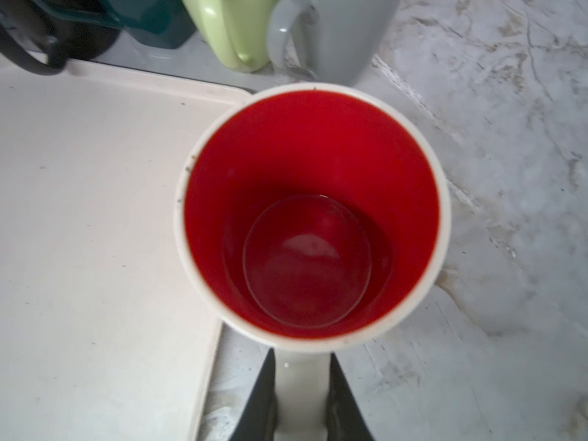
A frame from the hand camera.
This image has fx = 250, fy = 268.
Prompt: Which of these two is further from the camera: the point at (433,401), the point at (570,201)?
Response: the point at (570,201)

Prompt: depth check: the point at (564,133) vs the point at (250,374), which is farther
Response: the point at (564,133)

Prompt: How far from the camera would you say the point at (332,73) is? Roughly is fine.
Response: 19 cm

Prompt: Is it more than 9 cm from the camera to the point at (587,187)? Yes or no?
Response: yes

